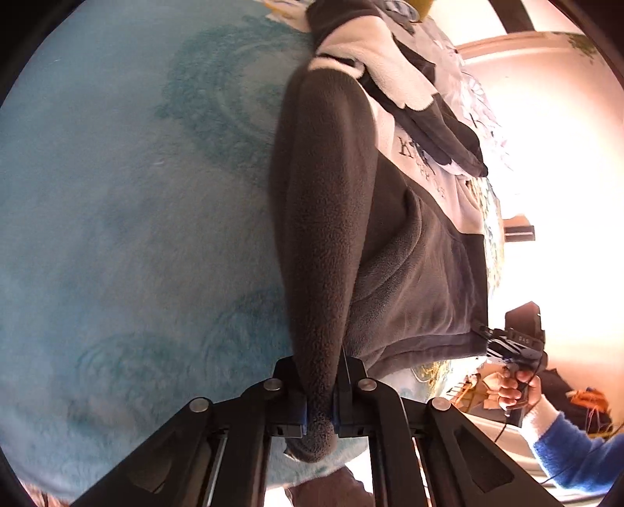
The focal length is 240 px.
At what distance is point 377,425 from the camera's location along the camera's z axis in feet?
0.210

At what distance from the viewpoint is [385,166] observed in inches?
7.09

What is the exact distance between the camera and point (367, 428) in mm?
68

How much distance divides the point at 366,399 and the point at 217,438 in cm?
5.6

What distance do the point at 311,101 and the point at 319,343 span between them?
0.355ft

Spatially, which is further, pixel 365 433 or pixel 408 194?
pixel 408 194

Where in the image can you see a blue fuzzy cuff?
[569,452]

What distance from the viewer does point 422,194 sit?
0.763 feet

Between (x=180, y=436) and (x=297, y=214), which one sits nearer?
(x=180, y=436)

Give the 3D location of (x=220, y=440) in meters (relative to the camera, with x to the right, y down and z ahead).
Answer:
(-0.033, 0.058, 0.063)

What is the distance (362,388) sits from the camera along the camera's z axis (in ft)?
0.269

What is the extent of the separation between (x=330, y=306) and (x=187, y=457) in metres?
0.076

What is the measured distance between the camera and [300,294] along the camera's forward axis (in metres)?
0.096

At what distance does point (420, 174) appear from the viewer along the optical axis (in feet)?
0.793

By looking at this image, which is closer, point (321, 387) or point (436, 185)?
point (321, 387)

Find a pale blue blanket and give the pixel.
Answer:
(117, 234)

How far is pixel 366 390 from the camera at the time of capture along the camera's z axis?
0.264 feet

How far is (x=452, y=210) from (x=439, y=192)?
1.80 inches

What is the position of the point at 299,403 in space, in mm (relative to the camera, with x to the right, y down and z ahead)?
(-6, 49, 80)
